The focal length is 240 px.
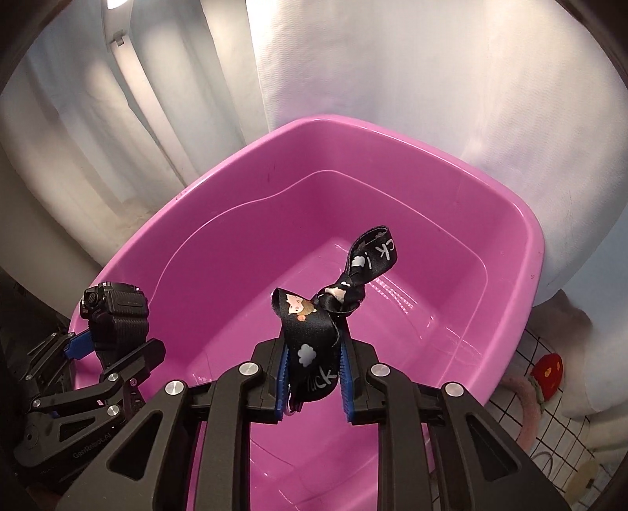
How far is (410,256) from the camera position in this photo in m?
0.248

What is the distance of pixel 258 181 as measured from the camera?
217 mm

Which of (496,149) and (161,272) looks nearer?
(496,149)

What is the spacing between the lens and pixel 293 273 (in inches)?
12.87

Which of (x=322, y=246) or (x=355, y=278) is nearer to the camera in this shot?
(x=355, y=278)

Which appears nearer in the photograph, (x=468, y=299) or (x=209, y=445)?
(x=209, y=445)

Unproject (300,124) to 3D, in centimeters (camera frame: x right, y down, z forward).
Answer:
(-1.4, -13.9, 20.6)

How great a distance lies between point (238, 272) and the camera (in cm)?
26.6

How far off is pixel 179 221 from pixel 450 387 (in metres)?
0.219

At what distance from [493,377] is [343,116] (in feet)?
0.796

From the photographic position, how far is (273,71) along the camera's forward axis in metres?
0.160

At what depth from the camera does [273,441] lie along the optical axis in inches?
8.81

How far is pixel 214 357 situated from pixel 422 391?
28.8cm

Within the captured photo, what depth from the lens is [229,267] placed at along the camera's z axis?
0.252 meters

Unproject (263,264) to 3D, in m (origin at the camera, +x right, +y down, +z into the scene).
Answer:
(-0.062, -0.004, 0.286)

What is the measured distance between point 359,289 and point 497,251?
12.5 centimetres

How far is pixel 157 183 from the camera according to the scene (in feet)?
1.071

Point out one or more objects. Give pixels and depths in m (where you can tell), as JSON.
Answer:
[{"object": "tub", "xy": [392, 130]}, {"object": "red strawberry toy", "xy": [547, 372]}, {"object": "watch", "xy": [116, 310], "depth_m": 0.104}, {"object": "pink fuzzy band", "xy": [526, 409]}, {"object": "black printed strap", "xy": [318, 334], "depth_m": 0.094}]
